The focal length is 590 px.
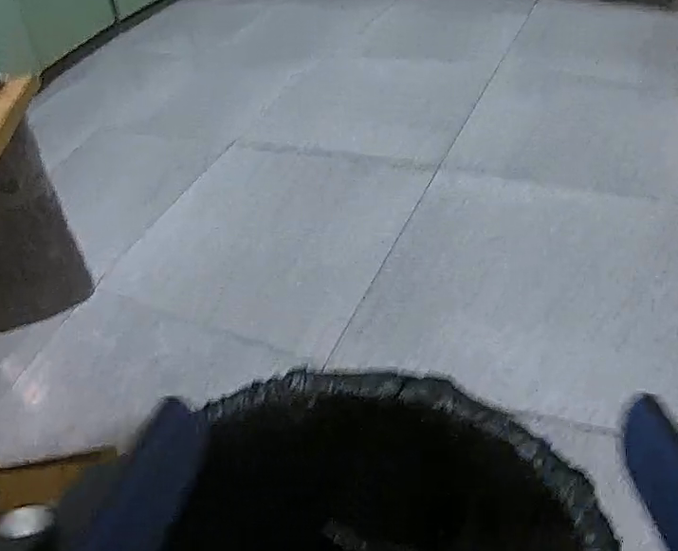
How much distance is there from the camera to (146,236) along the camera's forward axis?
1.081 metres

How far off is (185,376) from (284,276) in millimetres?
231

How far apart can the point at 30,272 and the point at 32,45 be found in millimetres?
1714

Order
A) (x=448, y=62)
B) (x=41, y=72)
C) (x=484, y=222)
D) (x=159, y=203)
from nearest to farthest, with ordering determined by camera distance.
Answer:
(x=484, y=222)
(x=159, y=203)
(x=448, y=62)
(x=41, y=72)

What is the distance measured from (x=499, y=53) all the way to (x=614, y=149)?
0.527 m

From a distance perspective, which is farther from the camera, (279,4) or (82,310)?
(279,4)

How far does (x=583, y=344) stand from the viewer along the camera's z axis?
0.728 meters

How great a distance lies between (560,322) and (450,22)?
1.219 m

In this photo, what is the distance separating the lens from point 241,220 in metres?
1.064

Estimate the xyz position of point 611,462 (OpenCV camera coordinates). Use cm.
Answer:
(31.0, 22.2, 59.9)

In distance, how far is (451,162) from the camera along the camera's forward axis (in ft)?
3.553

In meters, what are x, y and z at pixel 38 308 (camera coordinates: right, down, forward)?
(-0.346, 0.040, 0.603)

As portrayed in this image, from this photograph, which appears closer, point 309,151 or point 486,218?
point 486,218

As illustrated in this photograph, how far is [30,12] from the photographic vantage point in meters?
1.760

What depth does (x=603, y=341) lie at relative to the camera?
2.377 feet

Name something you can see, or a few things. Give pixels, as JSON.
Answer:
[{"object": "black bag", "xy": [554, 470]}]

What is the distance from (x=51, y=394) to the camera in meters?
0.828

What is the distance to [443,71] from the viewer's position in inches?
54.45
